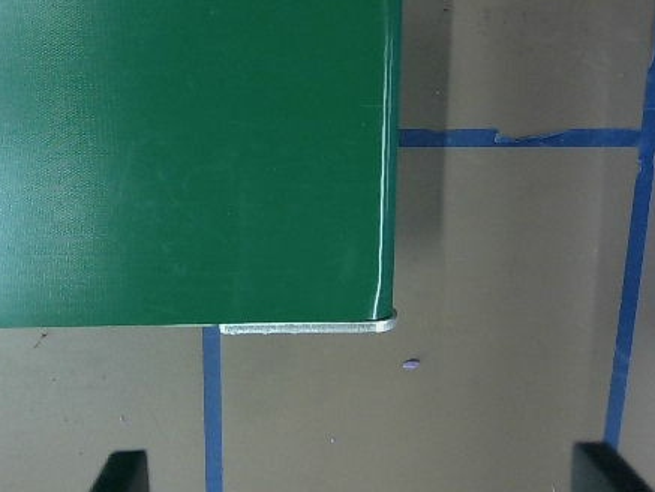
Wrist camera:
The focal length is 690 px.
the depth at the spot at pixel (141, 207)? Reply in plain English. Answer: The distance from the camera to the spot at pixel (141, 207) is 29.9 centimetres.
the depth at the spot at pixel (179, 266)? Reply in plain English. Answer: The distance from the camera to the spot at pixel (179, 266) is 30.6 centimetres.
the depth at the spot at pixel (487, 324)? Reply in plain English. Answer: The distance from the camera to the spot at pixel (487, 324) is 39.9 centimetres.
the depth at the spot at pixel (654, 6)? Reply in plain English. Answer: The distance from the camera to the spot at pixel (654, 6) is 35.2 centimetres.
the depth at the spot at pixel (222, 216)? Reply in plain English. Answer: The distance from the camera to the spot at pixel (222, 216) is 30.2 centimetres.
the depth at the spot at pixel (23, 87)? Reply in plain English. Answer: The distance from the camera to the spot at pixel (23, 87) is 28.3 centimetres.
